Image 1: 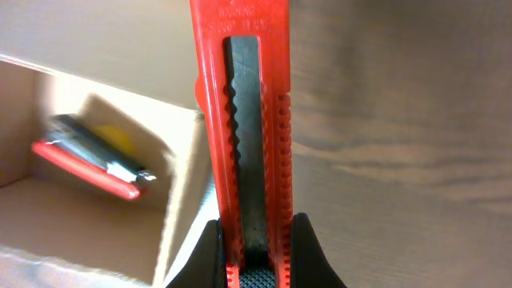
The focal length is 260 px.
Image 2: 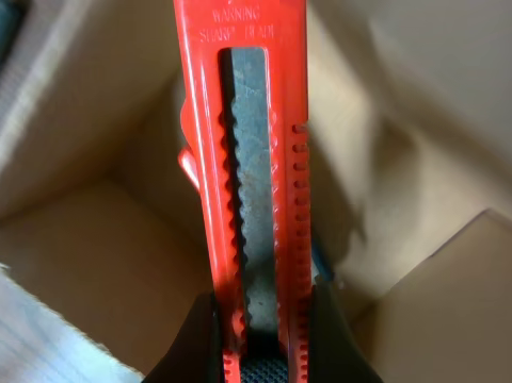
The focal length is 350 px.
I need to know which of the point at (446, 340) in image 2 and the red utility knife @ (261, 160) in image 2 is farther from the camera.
the point at (446, 340) in image 2
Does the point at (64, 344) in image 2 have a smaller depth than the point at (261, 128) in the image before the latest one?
no
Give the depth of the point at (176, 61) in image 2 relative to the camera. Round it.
~18cm
